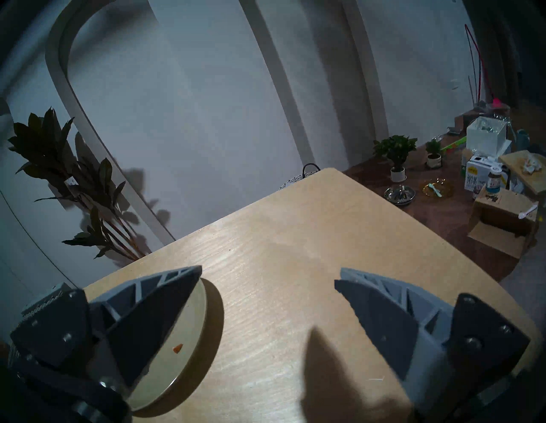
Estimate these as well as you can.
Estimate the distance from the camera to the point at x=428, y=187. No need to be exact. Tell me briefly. 1.3m.
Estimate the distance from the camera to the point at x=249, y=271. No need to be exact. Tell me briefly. 0.3m.
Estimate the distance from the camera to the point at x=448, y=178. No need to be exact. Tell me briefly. 1.3m.
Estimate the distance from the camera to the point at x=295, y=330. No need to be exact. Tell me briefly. 0.2m.
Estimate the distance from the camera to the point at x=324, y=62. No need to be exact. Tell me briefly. 1.5m.
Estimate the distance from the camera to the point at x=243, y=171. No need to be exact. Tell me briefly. 1.5m.
